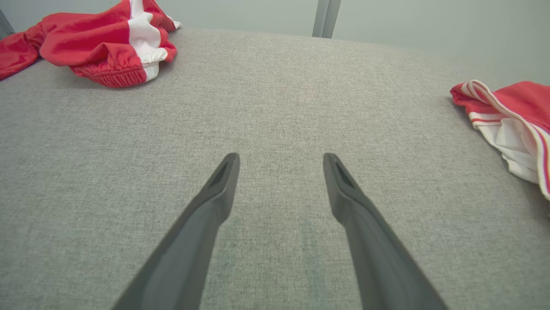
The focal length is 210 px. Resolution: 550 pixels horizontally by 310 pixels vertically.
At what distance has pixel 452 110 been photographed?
231 millimetres

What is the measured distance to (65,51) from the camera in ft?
0.606

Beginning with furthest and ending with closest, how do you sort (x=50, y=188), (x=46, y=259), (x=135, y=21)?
(x=135, y=21) > (x=50, y=188) > (x=46, y=259)

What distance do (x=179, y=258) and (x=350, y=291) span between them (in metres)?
0.102

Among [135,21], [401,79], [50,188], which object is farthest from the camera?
[401,79]

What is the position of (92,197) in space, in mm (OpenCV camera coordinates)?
(-119, 32, 134)

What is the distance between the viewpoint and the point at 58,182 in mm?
138

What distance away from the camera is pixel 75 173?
0.468 feet

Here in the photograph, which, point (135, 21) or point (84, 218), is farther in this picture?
point (135, 21)

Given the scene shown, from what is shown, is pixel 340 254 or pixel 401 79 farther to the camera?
pixel 401 79

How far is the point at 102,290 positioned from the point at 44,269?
0.036m

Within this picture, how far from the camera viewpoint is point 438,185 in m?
0.163

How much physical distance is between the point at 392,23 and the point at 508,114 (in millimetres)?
565

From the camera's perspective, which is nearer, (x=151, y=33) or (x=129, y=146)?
(x=129, y=146)

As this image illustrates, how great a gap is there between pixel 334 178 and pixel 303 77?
7.23 inches

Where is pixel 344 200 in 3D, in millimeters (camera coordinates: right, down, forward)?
(28, 20, 83)

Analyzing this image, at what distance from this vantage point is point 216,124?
183mm

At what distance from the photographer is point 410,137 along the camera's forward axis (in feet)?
0.635

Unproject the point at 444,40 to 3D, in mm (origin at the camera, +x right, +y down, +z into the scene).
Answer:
(568, -360, 669)

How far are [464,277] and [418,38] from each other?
76.9cm

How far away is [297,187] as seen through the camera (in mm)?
152

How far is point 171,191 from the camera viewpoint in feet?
0.464

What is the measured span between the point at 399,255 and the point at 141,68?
24.4cm
